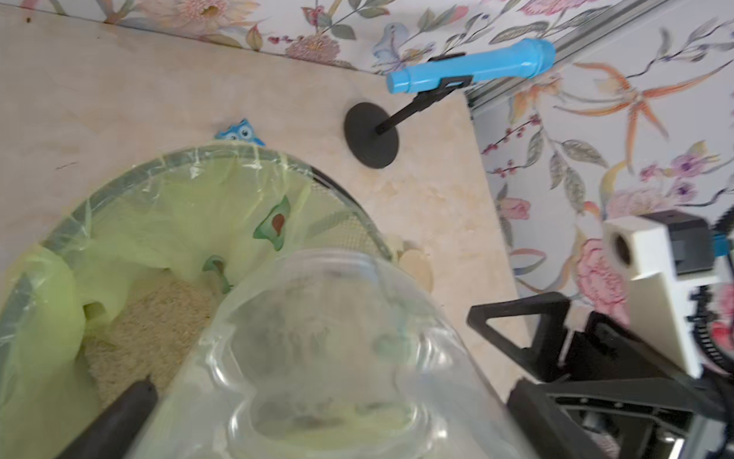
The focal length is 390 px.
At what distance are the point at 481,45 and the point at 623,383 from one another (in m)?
0.632

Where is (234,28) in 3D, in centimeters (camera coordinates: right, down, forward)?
(-18.1, -25.7, 49.8)

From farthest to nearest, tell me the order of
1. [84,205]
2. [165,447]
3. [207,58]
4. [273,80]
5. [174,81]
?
[273,80] → [207,58] → [174,81] → [84,205] → [165,447]

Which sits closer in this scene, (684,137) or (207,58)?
(207,58)

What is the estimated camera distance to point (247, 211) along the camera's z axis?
0.274m

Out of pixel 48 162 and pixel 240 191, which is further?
pixel 48 162

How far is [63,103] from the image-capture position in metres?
0.395

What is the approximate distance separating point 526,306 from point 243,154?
0.785ft

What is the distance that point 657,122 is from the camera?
696mm

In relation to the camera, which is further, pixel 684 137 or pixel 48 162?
pixel 684 137

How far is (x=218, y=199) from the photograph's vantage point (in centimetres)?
25.6

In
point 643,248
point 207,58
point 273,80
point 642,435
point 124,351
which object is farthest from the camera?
point 273,80

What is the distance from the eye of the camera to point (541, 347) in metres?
0.330

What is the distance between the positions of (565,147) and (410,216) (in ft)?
1.212

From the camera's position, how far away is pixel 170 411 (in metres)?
0.075

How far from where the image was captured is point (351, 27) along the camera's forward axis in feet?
1.839

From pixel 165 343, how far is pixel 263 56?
396 millimetres

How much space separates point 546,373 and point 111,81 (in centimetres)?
52.5

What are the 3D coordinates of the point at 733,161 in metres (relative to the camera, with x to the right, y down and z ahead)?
(0.553, -0.101, 0.634)

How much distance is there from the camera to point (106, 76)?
0.424 m

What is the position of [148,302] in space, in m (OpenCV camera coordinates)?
(-0.222, 0.068, 0.390)

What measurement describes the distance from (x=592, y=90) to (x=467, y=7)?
33.2 centimetres

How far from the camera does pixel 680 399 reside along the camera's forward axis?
22.2 cm
